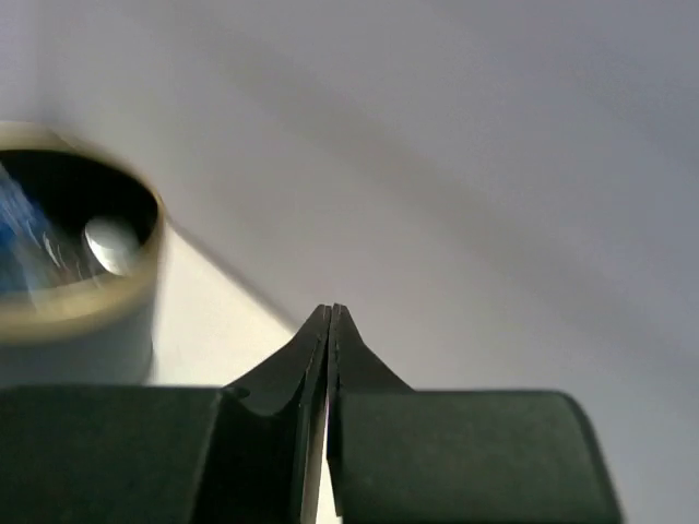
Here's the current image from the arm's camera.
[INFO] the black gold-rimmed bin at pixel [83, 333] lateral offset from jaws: 22.9 cm to the left.
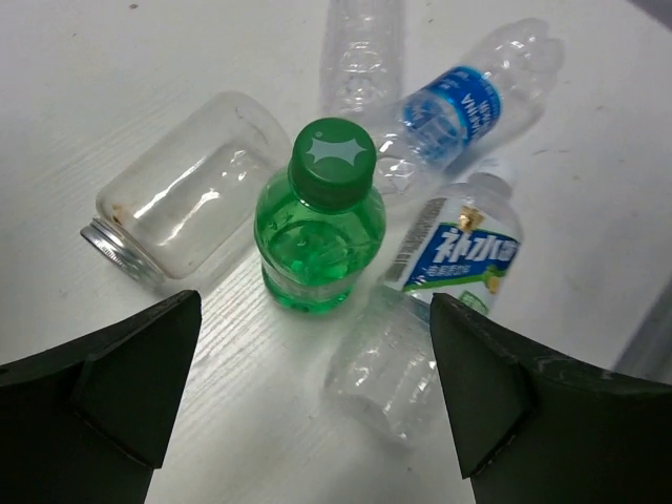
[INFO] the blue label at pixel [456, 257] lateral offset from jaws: 7.9 cm to the right.
